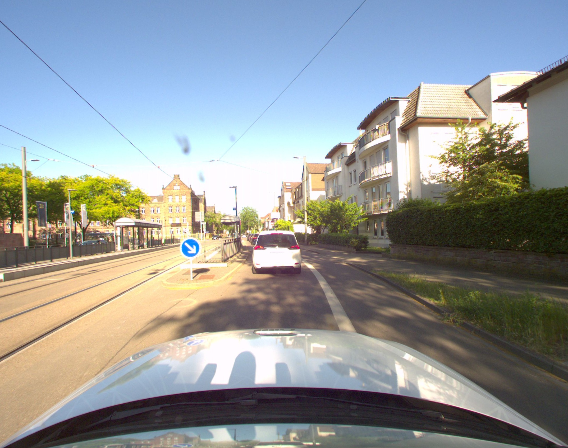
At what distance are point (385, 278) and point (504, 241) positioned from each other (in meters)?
3.36

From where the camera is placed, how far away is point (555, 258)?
21.2 feet

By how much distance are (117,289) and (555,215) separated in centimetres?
1150

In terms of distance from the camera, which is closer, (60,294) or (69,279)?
(60,294)

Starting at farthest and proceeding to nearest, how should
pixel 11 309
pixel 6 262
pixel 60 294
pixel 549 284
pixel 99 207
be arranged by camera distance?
pixel 99 207 → pixel 6 262 → pixel 60 294 → pixel 549 284 → pixel 11 309

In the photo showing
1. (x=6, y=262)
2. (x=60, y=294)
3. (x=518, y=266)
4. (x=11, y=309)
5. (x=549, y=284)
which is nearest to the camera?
(x=11, y=309)

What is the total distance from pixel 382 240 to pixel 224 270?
15823 mm

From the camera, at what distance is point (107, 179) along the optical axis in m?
42.7

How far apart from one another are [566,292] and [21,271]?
56.3 ft

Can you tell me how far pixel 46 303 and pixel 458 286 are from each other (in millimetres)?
9652

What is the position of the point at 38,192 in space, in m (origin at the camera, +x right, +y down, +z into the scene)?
(-43.60, -5.58, 43.33)

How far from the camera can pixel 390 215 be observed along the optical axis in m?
13.0

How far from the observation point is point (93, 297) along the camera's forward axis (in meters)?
6.47

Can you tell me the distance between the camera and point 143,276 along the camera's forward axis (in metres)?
9.56

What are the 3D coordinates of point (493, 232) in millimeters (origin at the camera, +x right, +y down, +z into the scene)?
(6202, 261, 7970)

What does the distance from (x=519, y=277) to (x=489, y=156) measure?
890cm

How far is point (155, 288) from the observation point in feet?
23.4

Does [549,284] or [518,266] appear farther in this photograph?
[518,266]

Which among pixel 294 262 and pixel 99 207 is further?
pixel 99 207

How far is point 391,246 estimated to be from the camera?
42.9 feet

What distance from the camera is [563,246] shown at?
6.29m

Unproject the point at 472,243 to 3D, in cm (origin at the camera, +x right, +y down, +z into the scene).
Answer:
(607, 64, 862)

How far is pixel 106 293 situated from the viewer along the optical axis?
22.0ft
